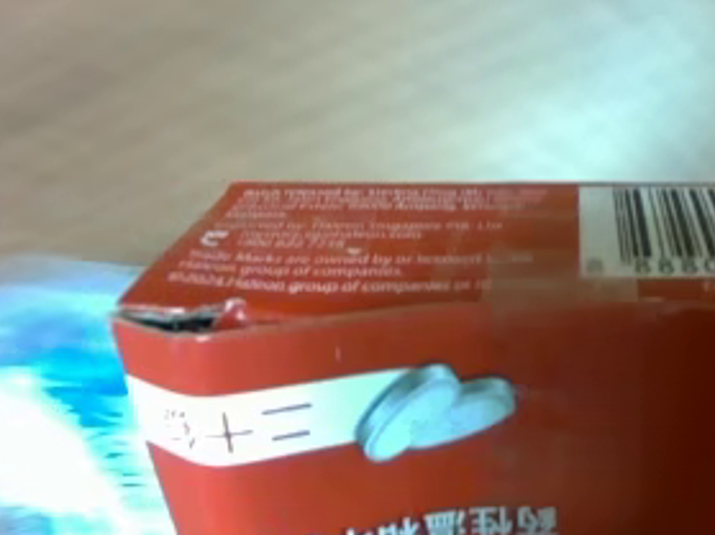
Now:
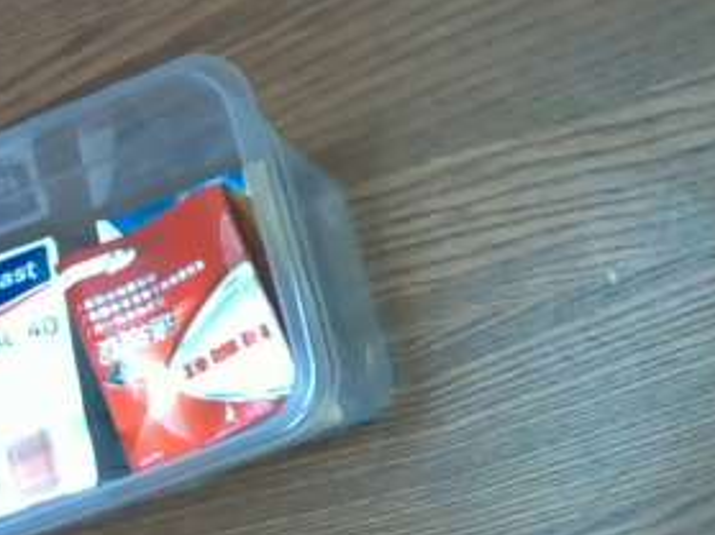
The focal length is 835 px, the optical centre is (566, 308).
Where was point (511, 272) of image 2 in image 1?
hidden
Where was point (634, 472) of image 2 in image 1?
out of view
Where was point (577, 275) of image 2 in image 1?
hidden
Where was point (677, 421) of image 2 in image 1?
out of view
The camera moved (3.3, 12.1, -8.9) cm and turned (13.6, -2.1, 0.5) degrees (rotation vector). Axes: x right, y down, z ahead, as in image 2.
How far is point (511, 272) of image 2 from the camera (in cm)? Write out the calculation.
Same point in image 1: hidden, so can't triangulate
Depth ≈ 35.0 cm
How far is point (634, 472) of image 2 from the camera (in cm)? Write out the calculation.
Same point in image 1: out of view, so can't triangulate
Depth ≈ 33.0 cm
